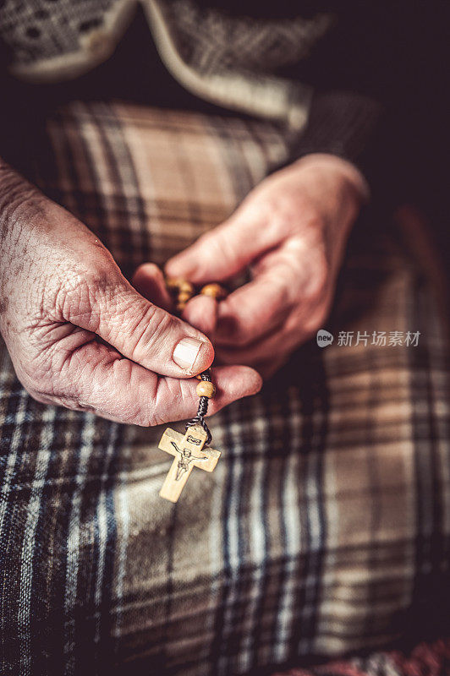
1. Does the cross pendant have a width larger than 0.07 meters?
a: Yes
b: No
b
